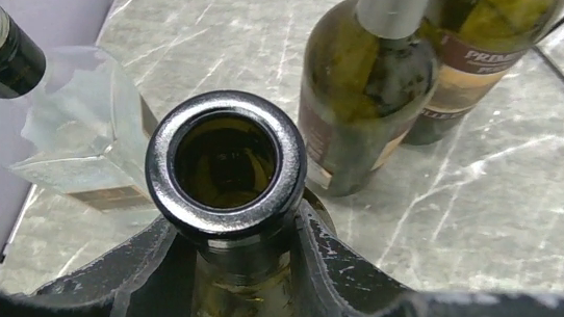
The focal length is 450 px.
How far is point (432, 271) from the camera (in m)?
0.381
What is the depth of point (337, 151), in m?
0.286
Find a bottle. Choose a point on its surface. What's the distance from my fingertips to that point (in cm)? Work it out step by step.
Where the fingertips would meet: at (247, 206), depth ~ 14.9 cm
Bottle: at (369, 62), depth ~ 21.3 cm
Ahead = object depth - fingertip depth = 21.3 - 14.9 = 6.4 cm
Right of the fingertips ~ 5.5 cm
Down from the fingertips ~ -6.0 cm
Straight-line distance = sqrt(ahead**2 + right**2 + down**2) = sqrt(6.4**2 + 5.5**2 + (-6.0)**2) = 10.4 cm
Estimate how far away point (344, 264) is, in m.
0.089
